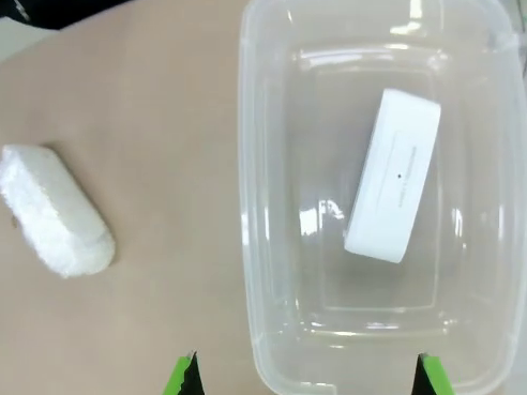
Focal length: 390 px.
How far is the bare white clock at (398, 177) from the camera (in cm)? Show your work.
Actual size: about 4.9 cm
Opposite edges: (364, 168), (425, 184)
Apparent size = sqrt((425 - 364)^2 + (184 - 168)^2) = 63 px
Depth = focal length * actual size / apparent size = 390 * 4.9 / 63 = 30.3 cm
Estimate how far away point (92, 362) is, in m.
0.439
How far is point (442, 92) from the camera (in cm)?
33.3
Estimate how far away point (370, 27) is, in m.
0.304
